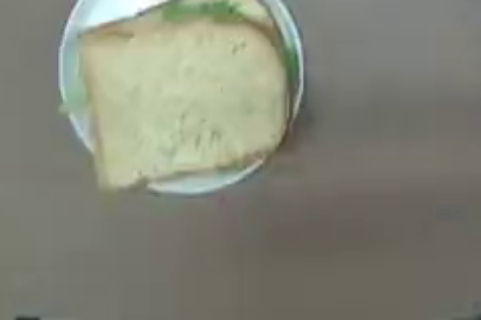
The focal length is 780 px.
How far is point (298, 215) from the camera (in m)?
0.620
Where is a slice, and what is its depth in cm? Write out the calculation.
Position in the image: (188, 98)
Opposite edges: (91, 111), (287, 80)
Size in the image = √((287 - 91)² + (111 - 80)²) = 198 px
Real size ≈ 14.3 cm
Depth = focal length · real size / size in the image = 780 · 14.3 / 198 = 56.3 cm
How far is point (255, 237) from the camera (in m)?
0.624
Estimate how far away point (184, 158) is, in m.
0.570
